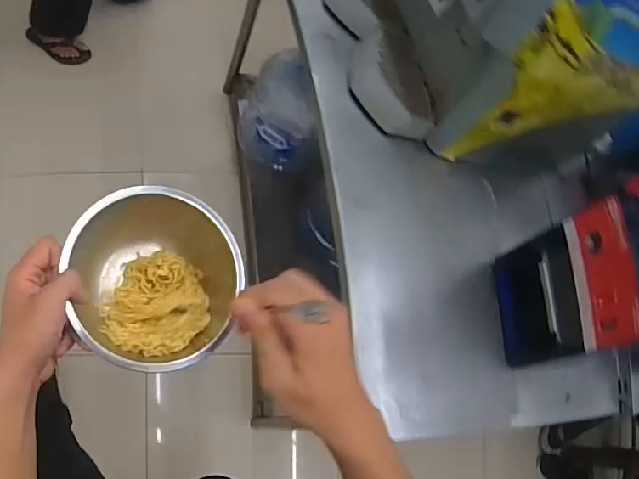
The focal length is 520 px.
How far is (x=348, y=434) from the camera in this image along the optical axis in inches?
14.85

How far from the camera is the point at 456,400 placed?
34.90 inches

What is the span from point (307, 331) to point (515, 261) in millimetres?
737

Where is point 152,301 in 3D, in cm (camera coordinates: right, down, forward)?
(-16.7, 6.2, 50.2)

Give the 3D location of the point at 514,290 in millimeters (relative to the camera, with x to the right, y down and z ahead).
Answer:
(387, 76, 968)

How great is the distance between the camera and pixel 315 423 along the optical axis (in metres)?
0.370

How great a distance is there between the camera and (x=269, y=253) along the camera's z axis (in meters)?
1.595

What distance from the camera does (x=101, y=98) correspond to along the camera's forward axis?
180.0 cm

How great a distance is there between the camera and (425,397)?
0.862 m

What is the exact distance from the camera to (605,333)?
72.1 cm

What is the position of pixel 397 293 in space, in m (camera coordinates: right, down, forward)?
(0.135, 0.085, 0.890)

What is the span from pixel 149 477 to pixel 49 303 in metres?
1.232

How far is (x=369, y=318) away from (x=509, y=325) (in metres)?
0.308

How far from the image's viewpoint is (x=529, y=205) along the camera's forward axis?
1.127 m

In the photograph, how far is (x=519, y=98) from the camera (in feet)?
2.590
